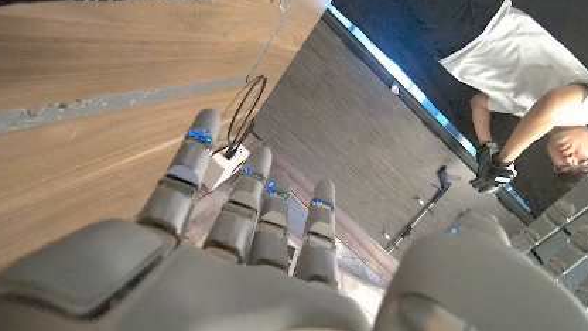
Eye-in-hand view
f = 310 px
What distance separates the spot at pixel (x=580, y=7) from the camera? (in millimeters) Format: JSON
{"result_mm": 1525}

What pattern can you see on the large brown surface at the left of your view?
It has a streaky wood-grain pattern.

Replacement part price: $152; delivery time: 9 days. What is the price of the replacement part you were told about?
The replacement part costs $152.

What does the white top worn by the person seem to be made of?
Soft fabric

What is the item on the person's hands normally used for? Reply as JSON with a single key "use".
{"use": "covering and protecting the hands"}

